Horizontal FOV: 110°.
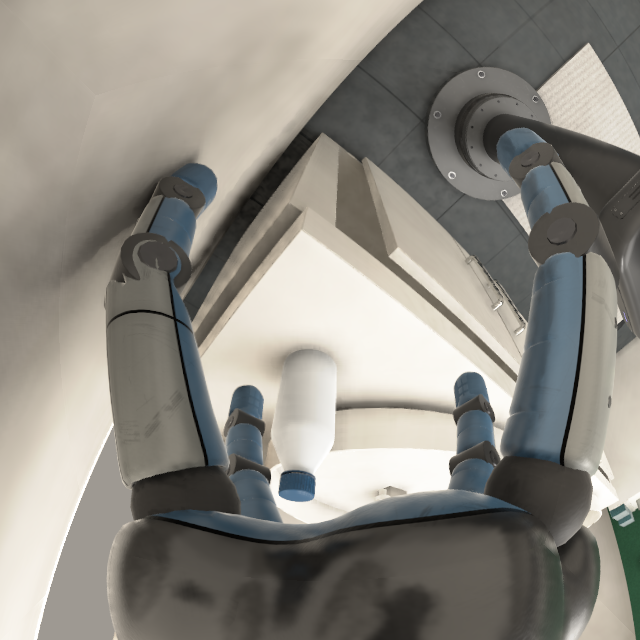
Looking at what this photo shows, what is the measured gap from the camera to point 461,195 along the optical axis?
3.526ft

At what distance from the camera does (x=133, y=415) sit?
1.81 inches

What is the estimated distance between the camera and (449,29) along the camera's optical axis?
0.709 meters

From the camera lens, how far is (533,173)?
0.068 m

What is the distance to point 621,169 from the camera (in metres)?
0.330

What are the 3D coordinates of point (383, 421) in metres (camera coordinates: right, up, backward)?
(0.088, -0.141, -0.442)

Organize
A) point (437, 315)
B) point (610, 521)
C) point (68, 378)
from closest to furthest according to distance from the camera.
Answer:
point (68, 378), point (437, 315), point (610, 521)

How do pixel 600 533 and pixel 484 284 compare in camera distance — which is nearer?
pixel 484 284

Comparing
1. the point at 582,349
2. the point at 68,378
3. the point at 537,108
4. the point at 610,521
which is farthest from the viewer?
the point at 610,521

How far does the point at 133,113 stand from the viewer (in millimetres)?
45

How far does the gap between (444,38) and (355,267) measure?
991 millimetres

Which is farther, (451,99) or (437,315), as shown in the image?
(451,99)

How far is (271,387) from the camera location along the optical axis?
46.8 cm

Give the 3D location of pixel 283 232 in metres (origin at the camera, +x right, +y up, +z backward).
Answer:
(-0.044, 0.106, -0.393)

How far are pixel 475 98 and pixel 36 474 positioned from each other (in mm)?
1199

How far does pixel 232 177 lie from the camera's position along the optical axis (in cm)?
25.5

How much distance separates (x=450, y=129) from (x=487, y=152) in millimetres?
150

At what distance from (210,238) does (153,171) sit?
475 millimetres

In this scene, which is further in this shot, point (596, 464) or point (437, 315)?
point (437, 315)

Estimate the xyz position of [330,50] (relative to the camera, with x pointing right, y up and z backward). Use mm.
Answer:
(8, 197, -187)

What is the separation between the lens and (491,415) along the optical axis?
143 millimetres

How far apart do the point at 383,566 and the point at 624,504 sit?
2135 mm

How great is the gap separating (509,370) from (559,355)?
1807 mm
